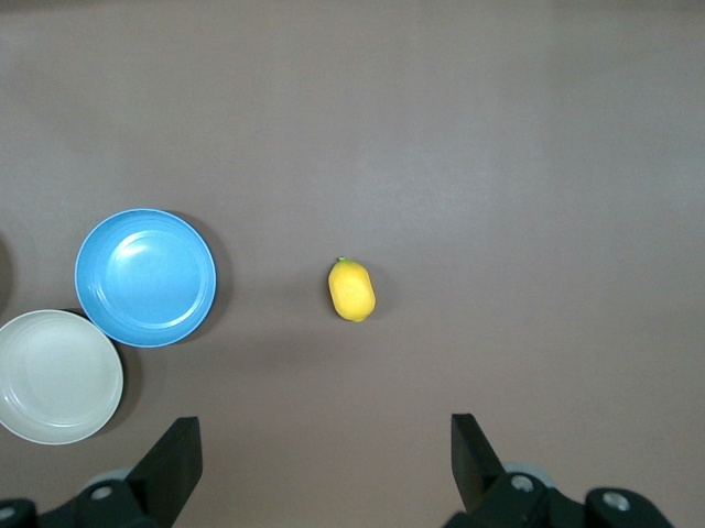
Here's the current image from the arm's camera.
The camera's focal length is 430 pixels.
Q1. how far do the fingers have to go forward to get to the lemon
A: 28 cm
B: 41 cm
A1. B

